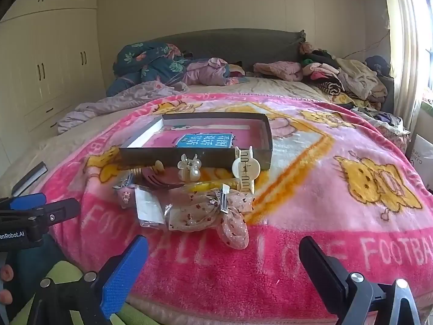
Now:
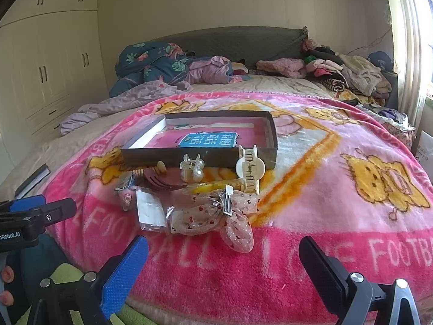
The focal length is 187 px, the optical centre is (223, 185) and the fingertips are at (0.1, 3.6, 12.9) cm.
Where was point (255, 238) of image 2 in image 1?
[250, 235]
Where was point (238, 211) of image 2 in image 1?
[234, 209]
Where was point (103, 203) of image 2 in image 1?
[101, 201]
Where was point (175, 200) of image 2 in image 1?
[172, 198]
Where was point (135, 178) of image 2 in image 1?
[133, 177]
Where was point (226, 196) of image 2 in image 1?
[222, 195]
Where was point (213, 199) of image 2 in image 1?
[210, 197]
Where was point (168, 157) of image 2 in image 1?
[165, 157]
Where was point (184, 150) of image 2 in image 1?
[181, 150]
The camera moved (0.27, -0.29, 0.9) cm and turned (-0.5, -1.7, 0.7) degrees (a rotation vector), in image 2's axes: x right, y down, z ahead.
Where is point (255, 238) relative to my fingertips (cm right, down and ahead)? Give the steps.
Same point in image 1: (250, 235)
Lens distortion: small
Corrected for the turn = (250, 235) rotated by (0.5, 1.7, -0.7) degrees = (256, 233)
Parallax in y = 233 - 238 = -5 px, too small to triangulate
Estimated depth ≈ 21.4 cm
Right of the camera ≈ 3.8 cm
Down from the camera ≈ 6.2 cm
Offset = (right, down, depth) - fingertips = (3.8, 6.2, 21.4) - (0.1, 3.6, 12.9) = (3.7, 2.6, 8.5) cm
If I closed now, would that point be between the fingertips? no
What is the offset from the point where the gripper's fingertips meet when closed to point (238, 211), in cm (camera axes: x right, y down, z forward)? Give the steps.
Same point in image 1: (234, 209)
Lens distortion: small
Corrected for the turn = (234, 209) rotated by (0.5, 1.7, -0.7) degrees = (240, 207)
Parallax in y = 207 - 211 = -4 px, too small to triangulate
Estimated depth ≈ 22.0 cm
Right of the camera = (x - centre x) * depth / focal length = (238 - 223) * 22.0 / 187 = 1.8 cm
Down from the camera = (y - centre y) * depth / focal length = (211 - 185) * 22.0 / 187 = 3.1 cm
Offset = (right, down, depth) - fingertips = (1.8, 3.1, 22.0) - (0.1, 3.6, 12.9) = (1.7, -0.5, 9.1) cm
If I closed now, would that point be between the fingertips? no
